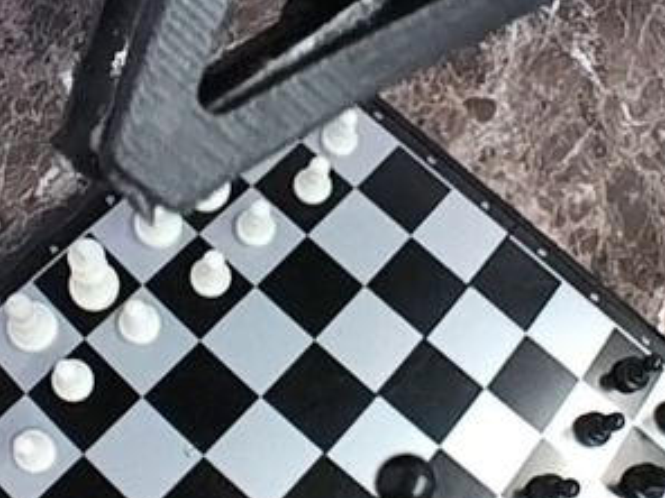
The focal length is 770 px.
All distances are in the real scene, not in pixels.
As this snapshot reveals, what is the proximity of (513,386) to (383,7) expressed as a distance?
224 mm

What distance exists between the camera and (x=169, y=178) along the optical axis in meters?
0.11

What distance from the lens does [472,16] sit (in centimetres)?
11.6

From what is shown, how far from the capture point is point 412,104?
1.226 ft

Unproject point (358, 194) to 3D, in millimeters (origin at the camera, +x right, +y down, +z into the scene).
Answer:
(11, -24, 331)

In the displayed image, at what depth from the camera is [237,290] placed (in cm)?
30.5

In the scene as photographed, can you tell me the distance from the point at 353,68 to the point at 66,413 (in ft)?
0.69

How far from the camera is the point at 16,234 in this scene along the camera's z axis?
0.31 meters

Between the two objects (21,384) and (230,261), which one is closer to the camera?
(21,384)

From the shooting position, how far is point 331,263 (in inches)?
12.46

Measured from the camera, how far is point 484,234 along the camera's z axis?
1.099 feet

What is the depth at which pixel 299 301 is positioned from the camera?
1.010ft

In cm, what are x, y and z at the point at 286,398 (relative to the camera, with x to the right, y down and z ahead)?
(-1.8, 5.7, 29.3)

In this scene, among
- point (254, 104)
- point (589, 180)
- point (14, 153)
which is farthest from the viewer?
point (589, 180)

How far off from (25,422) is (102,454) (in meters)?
0.03

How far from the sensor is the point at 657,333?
1.091 ft

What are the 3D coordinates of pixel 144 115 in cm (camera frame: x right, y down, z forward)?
(-2.6, -1.8, 10.5)

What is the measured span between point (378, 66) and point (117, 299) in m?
0.21

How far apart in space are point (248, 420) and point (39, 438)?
0.257 ft

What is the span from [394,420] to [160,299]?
0.10 metres

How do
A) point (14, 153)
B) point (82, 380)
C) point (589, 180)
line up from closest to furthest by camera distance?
1. point (82, 380)
2. point (14, 153)
3. point (589, 180)

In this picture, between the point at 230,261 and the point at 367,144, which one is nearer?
the point at 230,261
